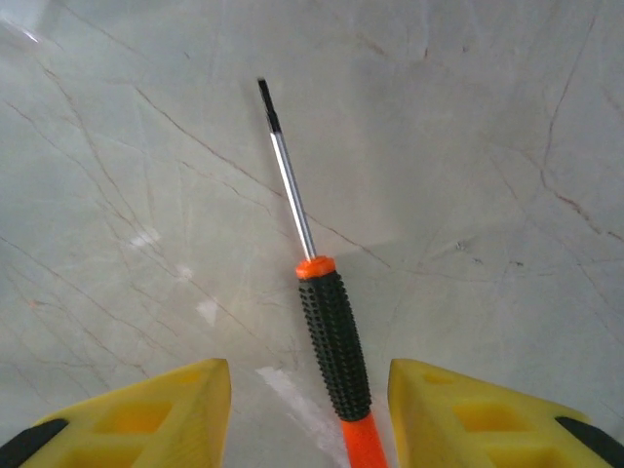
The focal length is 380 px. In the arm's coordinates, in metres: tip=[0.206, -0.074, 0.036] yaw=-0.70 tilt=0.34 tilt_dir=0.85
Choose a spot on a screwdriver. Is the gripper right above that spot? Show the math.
Screwdriver: pixel (332, 341)
Going straight down, the gripper lands at: (308, 352)
Offset right in the picture ~ 0.007 m
Offset up in the picture ~ 0.004 m
Picture right, in the arm's axes = (cos(yaw), sin(yaw)) = (cos(-0.70), sin(-0.70)) = (0.765, -0.644)
Picture up, in the arm's axes = (-sin(yaw), cos(yaw)) = (0.644, 0.765)
Move = offset right * picture right + offset up * picture up = 0.007 * (0.765, -0.644) + 0.004 * (0.644, 0.765) = (0.008, -0.001) m
Target = tip + move = (0.206, -0.074) + (0.008, -0.001) = (0.214, -0.075) m
Distance to move = sqrt(0.008**2 + (-0.001)**2) = 0.008 m
Lined up (within 0.02 m)? 0.008 < 0.02, so yes
